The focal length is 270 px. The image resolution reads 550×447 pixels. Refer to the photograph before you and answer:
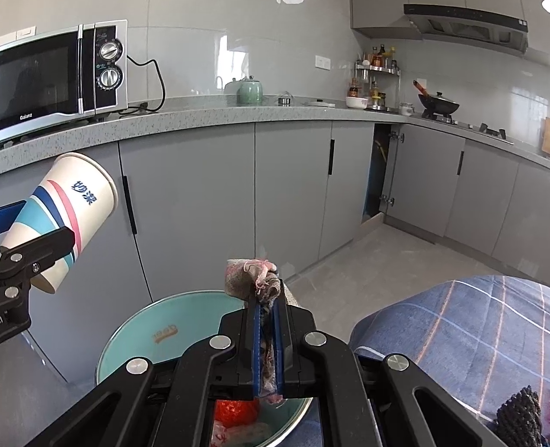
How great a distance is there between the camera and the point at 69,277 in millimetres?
500

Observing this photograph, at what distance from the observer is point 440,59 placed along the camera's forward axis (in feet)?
5.062

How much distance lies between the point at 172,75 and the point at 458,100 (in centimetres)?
201.8

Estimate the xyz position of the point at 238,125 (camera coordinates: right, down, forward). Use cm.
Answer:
(-9.8, -27.2, 70.5)

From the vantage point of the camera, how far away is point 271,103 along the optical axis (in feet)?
4.249

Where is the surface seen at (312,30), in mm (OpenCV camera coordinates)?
(270, -1295, 1453)

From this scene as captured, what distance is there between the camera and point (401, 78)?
6.094ft

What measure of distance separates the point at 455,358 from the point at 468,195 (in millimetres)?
1549

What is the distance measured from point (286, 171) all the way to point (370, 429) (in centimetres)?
89.7

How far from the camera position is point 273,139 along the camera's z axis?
813 millimetres

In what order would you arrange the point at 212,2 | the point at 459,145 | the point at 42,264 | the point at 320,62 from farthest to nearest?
the point at 320,62, the point at 459,145, the point at 212,2, the point at 42,264

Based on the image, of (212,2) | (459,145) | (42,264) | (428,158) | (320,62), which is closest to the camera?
(42,264)

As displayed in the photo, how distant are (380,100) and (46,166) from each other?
227.7 cm

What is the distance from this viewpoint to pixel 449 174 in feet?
4.566

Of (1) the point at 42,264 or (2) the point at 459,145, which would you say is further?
(2) the point at 459,145

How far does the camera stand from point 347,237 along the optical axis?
146.4 cm

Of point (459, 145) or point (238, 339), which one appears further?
point (459, 145)

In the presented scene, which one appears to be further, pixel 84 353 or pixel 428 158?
pixel 428 158

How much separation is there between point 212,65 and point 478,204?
5.584 feet

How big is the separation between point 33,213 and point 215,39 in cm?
132.4

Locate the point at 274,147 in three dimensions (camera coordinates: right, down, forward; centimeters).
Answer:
(-0.1, -24.3, 82.9)

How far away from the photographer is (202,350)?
0.073 metres

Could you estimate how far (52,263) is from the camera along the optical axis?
112 millimetres
